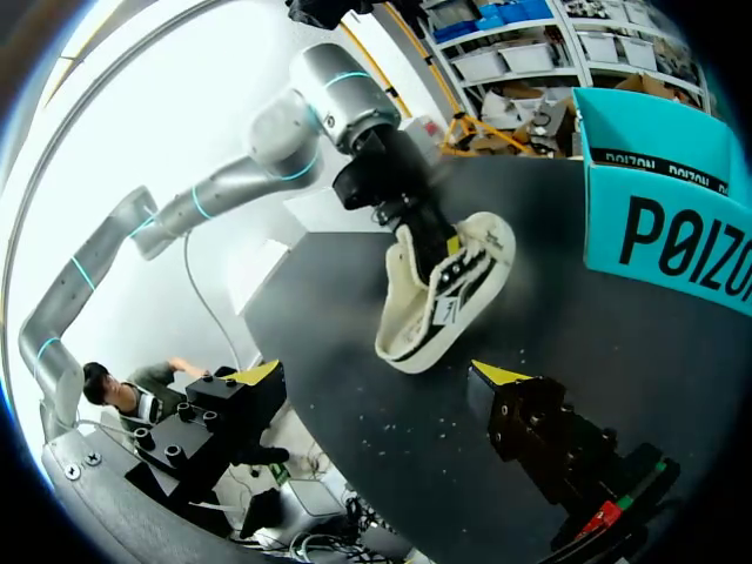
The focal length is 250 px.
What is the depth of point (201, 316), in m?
1.331
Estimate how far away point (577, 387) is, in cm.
17.8
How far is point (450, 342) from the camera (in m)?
0.291
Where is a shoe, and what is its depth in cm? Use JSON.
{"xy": [463, 281], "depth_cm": 27.9}
